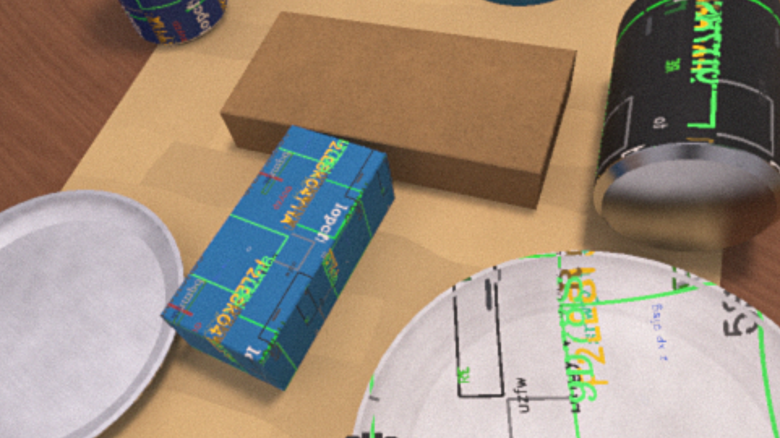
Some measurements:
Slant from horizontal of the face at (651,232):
90°
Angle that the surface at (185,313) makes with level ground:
1°
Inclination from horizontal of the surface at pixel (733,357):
34°
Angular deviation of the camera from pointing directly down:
34°
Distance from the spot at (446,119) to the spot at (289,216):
4 in
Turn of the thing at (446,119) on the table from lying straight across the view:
19°
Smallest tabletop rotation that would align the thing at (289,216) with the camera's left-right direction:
64°
